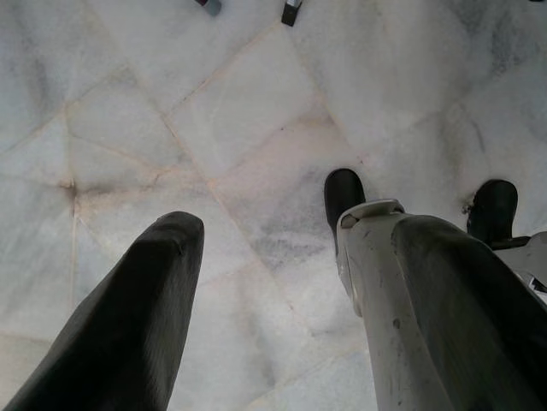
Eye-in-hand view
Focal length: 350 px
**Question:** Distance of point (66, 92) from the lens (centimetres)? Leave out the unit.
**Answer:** 61.2

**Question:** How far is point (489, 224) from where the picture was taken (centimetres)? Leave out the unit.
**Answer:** 58.7

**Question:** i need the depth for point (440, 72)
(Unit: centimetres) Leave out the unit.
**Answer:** 58.7

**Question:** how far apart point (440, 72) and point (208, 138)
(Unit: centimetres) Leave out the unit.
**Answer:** 41.9

